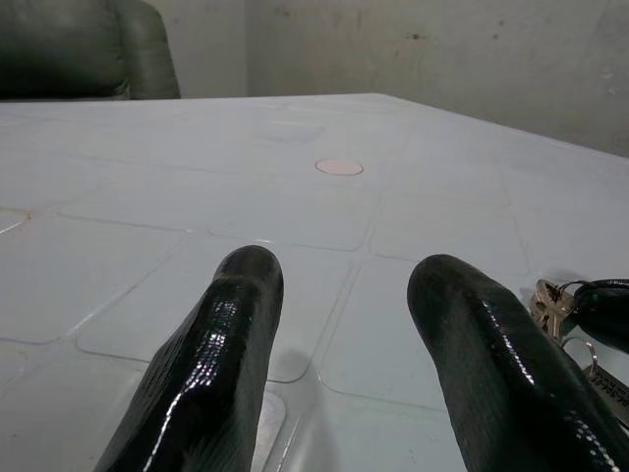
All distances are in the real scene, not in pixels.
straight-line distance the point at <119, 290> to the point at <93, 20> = 46.2 inches
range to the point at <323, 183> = 14.5 inches
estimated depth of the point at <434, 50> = 34.7 inches
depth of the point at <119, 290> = 8.1 inches
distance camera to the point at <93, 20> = 42.3 inches
